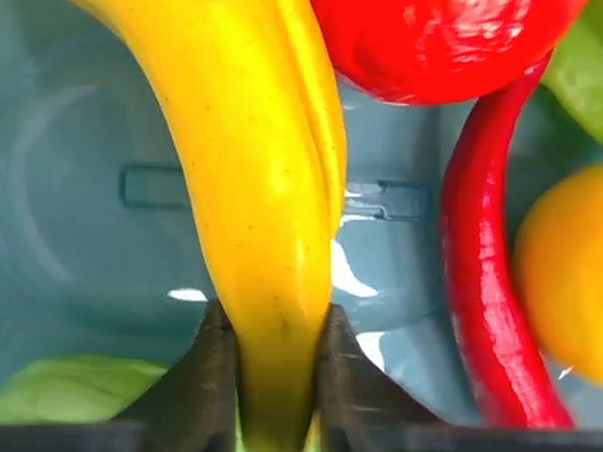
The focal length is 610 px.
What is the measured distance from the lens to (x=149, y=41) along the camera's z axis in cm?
10.1

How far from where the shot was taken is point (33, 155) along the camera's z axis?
173mm

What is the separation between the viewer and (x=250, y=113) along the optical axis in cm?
10.3

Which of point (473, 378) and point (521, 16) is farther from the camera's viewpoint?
point (473, 378)

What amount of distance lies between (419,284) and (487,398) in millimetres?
46

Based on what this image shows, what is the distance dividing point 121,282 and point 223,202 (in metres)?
0.09

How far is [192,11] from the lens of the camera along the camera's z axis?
3.87 inches

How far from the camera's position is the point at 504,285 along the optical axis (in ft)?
0.64

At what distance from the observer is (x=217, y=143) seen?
0.10 m

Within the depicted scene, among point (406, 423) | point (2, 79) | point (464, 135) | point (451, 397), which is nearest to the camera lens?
point (406, 423)

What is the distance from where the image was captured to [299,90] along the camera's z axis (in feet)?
0.38

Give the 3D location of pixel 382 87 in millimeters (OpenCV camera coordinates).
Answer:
(20, -35, 153)

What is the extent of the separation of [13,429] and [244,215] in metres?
0.07

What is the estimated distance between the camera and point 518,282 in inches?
7.88

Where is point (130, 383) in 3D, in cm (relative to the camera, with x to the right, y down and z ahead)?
(-4.6, 4.2, 16.1)

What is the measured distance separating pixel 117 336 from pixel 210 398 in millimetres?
111

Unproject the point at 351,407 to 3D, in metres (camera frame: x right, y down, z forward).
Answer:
(0.007, 0.025, 0.083)

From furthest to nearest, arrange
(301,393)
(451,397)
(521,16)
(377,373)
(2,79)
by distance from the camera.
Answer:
1. (451,397)
2. (2,79)
3. (521,16)
4. (301,393)
5. (377,373)

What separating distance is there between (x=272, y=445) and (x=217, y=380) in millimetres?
35

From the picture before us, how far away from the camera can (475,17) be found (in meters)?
0.14

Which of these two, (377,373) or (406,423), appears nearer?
(406,423)

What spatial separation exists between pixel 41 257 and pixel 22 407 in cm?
4.6

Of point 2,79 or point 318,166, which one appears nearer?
point 318,166
